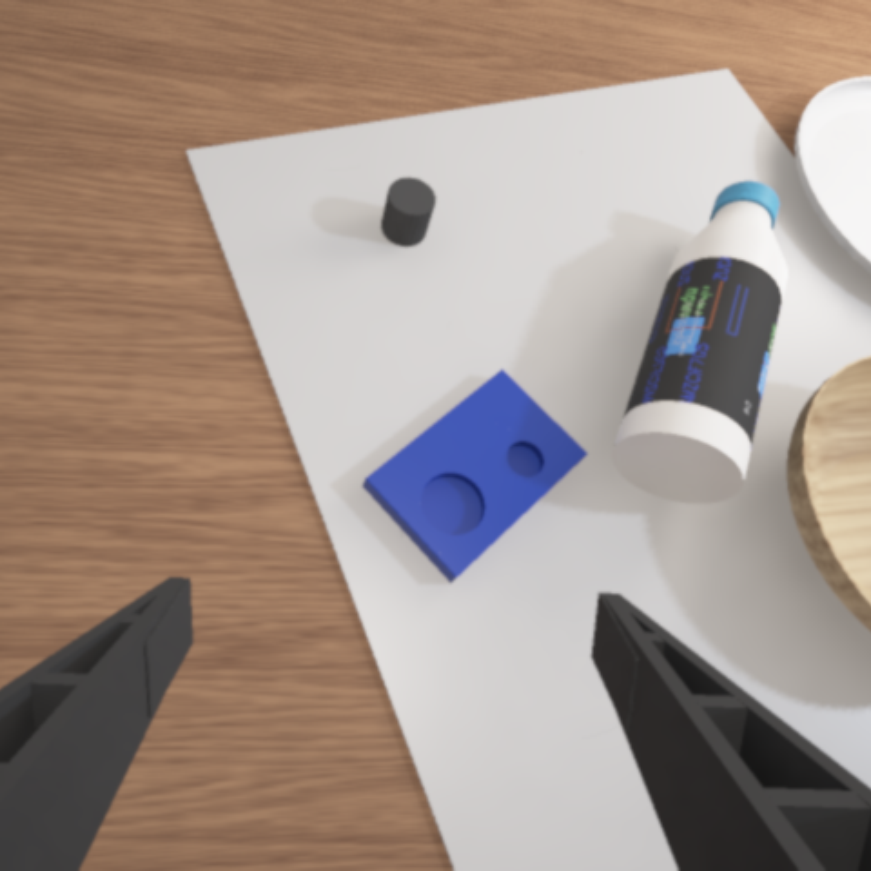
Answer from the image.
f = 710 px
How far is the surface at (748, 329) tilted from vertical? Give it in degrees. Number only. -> 80
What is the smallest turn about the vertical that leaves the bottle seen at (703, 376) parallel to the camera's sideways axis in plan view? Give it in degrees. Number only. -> 68
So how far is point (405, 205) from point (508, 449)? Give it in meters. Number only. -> 0.120
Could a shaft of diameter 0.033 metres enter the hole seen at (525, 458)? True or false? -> false
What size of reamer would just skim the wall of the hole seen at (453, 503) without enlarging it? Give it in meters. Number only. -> 0.026
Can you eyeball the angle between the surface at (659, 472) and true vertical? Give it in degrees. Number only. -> 0
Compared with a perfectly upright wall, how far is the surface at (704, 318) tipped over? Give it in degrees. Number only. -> 59
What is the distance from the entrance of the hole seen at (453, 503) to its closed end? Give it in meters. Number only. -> 0.005
